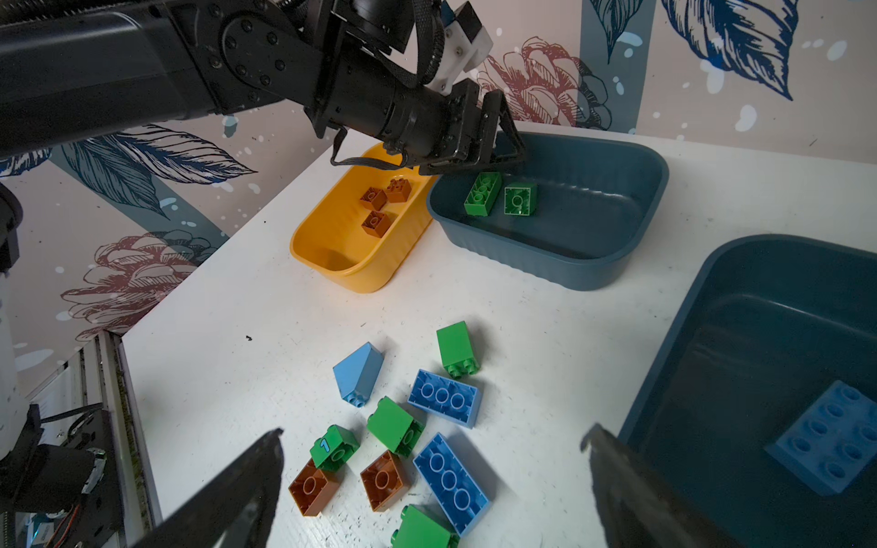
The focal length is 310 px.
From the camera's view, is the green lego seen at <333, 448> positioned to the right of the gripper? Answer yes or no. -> no
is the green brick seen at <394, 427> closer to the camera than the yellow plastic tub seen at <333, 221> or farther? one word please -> closer
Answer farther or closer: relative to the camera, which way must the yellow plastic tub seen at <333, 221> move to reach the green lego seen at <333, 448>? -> closer
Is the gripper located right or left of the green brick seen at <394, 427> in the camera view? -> right
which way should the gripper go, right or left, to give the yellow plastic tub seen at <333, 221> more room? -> right
